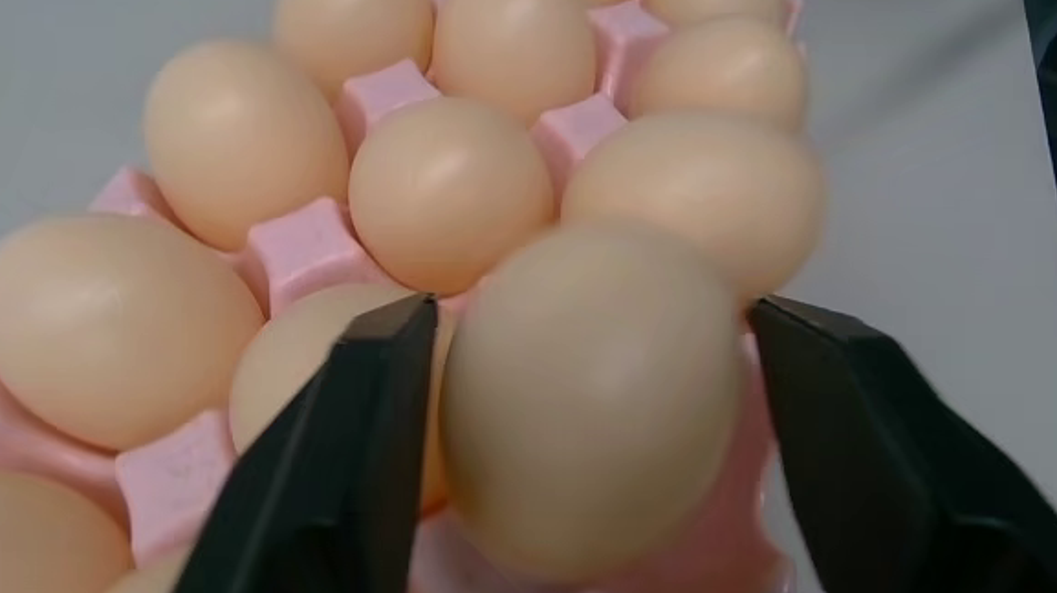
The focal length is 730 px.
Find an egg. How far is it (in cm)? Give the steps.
Position in the image: (116, 326)
Edge pixels: (57, 427), (159, 222)
Size in the image = √((159 − 57)² + (427 − 222)²) = 229 px
Actual size ≈ 3.8 cm
Depth = focal length × actual size ÷ size in the image = 730 × 3.8 ÷ 229 = 12.1 cm
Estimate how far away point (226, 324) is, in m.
0.12
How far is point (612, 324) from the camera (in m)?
0.09
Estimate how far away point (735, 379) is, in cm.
9.6
